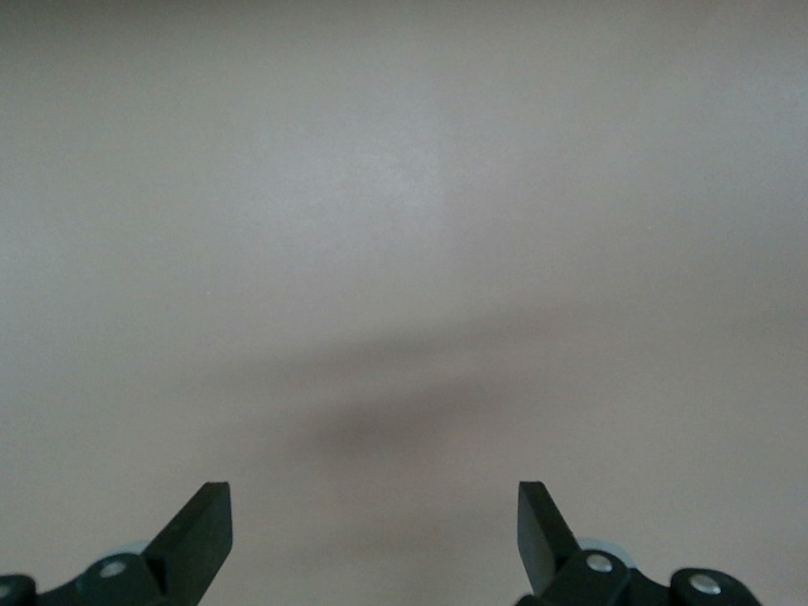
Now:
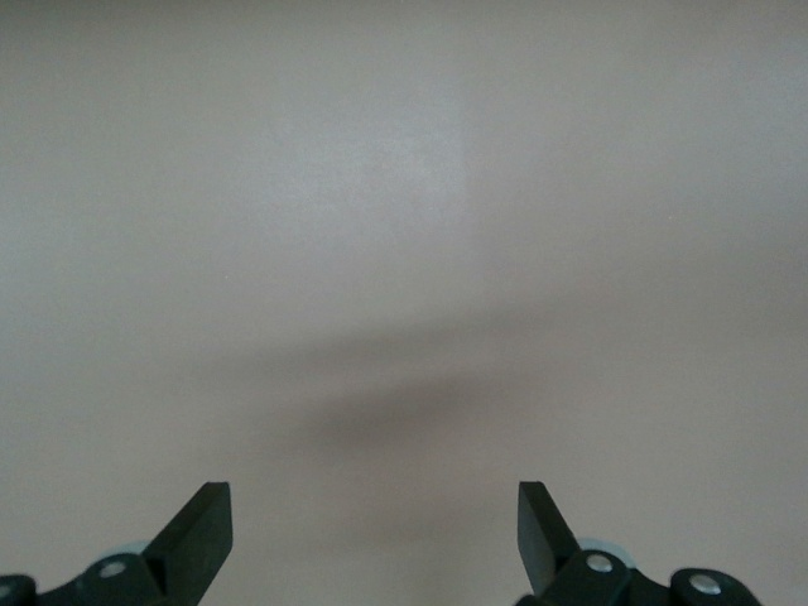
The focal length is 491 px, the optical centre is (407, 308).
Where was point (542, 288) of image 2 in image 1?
[522, 300]
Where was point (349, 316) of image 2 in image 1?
[330, 330]
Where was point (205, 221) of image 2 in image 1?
[186, 238]
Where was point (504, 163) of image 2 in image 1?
[482, 176]
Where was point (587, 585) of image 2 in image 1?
on the gripper
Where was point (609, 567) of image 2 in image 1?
on the gripper
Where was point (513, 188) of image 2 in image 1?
[491, 201]
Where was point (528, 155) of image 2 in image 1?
[505, 168]
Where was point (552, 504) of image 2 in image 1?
on the gripper
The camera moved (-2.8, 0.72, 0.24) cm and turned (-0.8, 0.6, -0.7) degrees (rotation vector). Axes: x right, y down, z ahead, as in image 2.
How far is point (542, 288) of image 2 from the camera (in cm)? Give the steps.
In image 1: (522, 300)
Lens distortion: small
Corrected for the turn = (522, 300) rotated by (0.8, -0.6, 0.7) degrees = (517, 295)
Parallax in x = 517 - 542 = -25 px
Pixels from centre = 517 - 407 = 110 px
Depth = (focal length * move right - pixels from centre * move ahead) / parallax = (491 * (-2.8) - 110 * 0.24) / (-25) = (-1374.8 - 26.4) / (-25) = -1401.2 / (-25) = 56.0 cm
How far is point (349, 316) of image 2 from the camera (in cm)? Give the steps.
In image 1: (330, 330)
Lens distortion: small
Corrected for the turn = (330, 330) rotated by (0.8, -0.6, 0.7) degrees = (325, 322)
Parallax in x = 325 - 349 = -24 px
Pixels from centre = 325 - 407 = -82 px
Depth = (focal length * move right - pixels from centre * move ahead) / parallax = (491 * (-2.8) - (-82) * 0.24) / (-24) = (-1374.8 - (-19.68)) / (-24) = -1355.12 / (-24) = 56.5 cm
